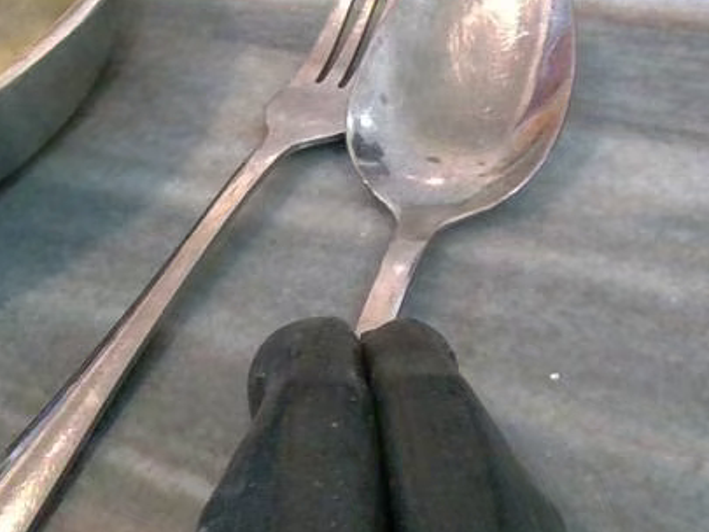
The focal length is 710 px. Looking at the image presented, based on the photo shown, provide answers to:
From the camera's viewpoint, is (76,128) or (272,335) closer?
(272,335)

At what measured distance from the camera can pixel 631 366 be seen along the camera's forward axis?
0.100 m

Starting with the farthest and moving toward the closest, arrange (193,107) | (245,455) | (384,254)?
(193,107) → (384,254) → (245,455)

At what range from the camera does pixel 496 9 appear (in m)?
0.144

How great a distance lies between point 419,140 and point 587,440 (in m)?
0.067

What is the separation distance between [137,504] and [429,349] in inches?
1.80

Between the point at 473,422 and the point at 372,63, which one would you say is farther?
the point at 372,63

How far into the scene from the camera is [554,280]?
11.0 centimetres

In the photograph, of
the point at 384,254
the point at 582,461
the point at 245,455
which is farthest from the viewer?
the point at 384,254

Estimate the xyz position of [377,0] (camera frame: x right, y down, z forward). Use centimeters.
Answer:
(0.5, -5.9, 16.1)

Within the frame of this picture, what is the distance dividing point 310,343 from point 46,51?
6.7 centimetres

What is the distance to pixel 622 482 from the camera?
0.090 meters

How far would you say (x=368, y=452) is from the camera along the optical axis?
69 mm

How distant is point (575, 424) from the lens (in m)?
0.095

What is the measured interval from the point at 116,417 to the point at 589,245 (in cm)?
7.8

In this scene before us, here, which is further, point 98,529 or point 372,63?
point 372,63

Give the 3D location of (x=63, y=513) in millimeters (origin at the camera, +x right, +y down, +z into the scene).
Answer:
(-41, 34, 95)

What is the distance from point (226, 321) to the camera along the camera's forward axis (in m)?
0.112

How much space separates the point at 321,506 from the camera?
0.059 metres

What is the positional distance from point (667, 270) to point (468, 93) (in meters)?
0.052

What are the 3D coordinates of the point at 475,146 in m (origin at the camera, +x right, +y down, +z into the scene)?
(0.022, -0.022, 0.135)

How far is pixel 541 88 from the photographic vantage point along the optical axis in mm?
138

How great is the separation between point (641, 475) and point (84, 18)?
4.48 inches
